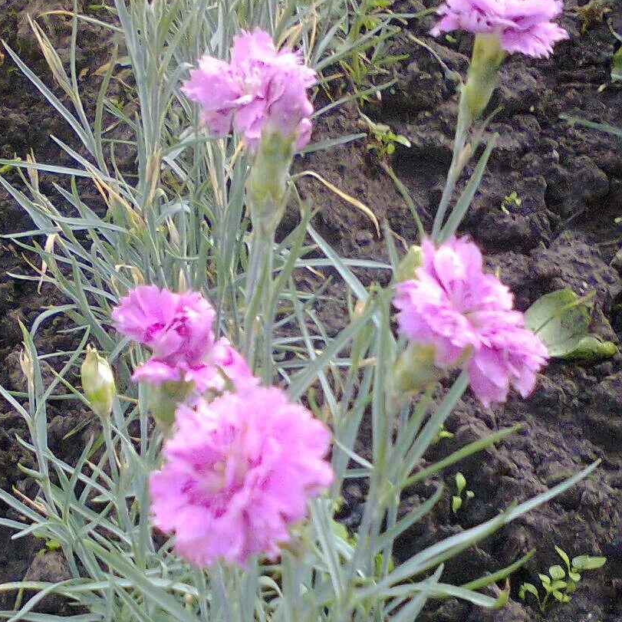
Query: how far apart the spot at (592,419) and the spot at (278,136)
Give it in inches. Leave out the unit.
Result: 10.9
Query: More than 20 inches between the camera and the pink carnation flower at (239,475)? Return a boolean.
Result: false
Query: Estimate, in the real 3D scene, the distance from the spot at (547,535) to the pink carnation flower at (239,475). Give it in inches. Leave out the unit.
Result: 10.4
